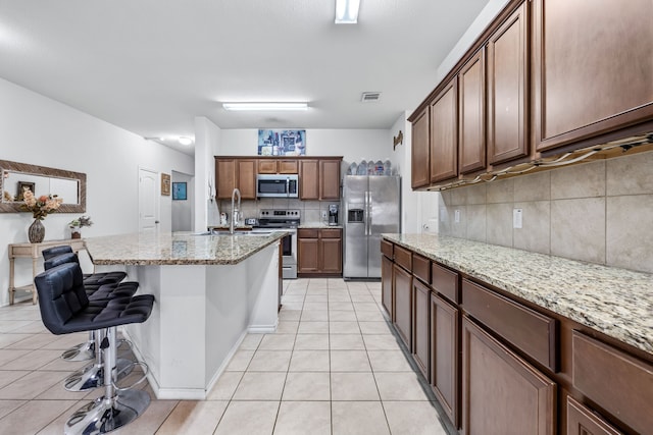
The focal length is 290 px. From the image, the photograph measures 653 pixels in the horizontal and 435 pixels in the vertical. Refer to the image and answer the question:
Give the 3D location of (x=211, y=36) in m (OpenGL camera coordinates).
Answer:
(-1.04, 1.65, -2.64)

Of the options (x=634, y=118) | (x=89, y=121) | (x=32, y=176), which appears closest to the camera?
(x=634, y=118)

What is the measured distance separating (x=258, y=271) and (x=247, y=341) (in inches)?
23.9

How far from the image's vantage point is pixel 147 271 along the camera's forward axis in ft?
6.30

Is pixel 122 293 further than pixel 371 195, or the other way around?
pixel 371 195

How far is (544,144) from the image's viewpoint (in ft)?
4.04

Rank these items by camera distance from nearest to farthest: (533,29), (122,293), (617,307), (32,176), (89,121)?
(617,307) → (533,29) → (122,293) → (32,176) → (89,121)

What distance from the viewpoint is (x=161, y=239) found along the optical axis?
2.42 metres

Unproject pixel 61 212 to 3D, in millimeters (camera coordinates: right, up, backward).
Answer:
(-3822, 74, -4188)

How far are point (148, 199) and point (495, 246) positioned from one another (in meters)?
6.62

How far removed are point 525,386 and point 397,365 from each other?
4.56ft

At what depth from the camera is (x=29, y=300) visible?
369 centimetres

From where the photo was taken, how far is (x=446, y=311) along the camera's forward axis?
58.0 inches

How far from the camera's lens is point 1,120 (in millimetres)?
3430

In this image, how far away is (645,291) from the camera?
842mm

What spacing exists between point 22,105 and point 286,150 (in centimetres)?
356

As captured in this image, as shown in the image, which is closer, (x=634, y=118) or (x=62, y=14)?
(x=634, y=118)

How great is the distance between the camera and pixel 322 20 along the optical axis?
7.90 ft

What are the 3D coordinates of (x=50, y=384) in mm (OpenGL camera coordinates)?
(-1787, -1083, -1878)

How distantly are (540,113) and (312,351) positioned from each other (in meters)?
2.15

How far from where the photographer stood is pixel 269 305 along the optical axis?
2.72 meters

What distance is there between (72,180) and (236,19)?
12.5ft

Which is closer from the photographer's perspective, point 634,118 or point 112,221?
point 634,118
